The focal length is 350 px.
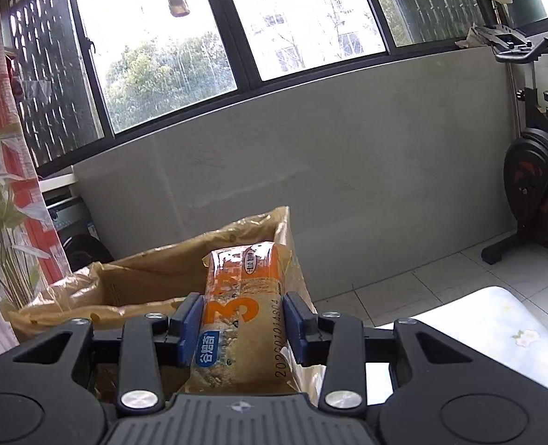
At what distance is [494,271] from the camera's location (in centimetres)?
134.7

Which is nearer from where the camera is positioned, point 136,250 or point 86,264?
point 86,264

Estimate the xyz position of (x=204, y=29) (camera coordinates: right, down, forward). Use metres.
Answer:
(-0.315, -0.920, 1.463)

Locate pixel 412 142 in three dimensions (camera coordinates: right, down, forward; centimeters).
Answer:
(64.4, -36.6, 149.6)

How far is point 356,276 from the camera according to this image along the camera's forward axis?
165.2cm

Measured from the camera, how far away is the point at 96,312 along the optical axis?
24.6 cm

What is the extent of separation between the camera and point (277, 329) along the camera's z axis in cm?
12.2

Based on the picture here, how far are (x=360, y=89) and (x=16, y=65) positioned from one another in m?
1.924

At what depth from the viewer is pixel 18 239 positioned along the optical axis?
27.35 inches

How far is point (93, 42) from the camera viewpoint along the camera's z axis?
142.7 centimetres

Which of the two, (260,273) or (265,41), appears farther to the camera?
(265,41)

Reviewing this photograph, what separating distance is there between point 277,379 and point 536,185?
5.173 feet

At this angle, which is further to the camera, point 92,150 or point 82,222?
point 92,150

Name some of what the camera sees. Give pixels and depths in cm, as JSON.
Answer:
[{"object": "white flowered table", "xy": [518, 355], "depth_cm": 33.0}, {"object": "orange cracker packet", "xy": [243, 317], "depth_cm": 12.6}]

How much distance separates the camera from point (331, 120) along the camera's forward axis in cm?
145.6

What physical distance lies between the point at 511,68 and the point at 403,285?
1.258 metres

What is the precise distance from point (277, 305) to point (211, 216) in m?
1.431

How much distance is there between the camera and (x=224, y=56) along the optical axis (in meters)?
1.504
